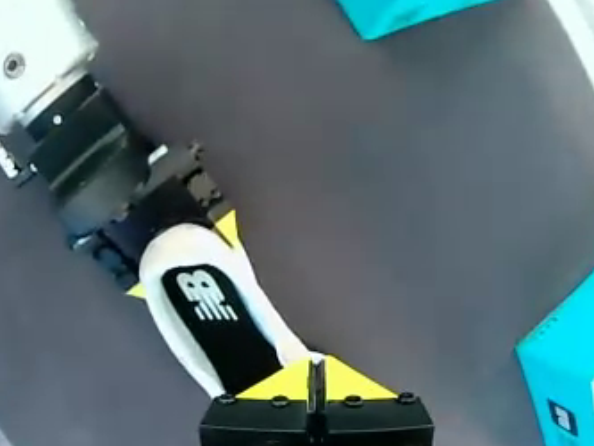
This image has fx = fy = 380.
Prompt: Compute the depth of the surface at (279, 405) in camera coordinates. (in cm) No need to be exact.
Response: 9 centimetres.

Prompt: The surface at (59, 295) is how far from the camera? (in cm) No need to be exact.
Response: I'd say 34 centimetres.

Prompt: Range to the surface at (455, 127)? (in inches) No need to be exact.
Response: 15 inches from the camera.

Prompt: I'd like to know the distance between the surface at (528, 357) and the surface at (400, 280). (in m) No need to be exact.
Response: Close to 0.20 metres.

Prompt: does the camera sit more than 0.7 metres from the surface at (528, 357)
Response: No.

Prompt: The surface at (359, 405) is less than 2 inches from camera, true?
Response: No.

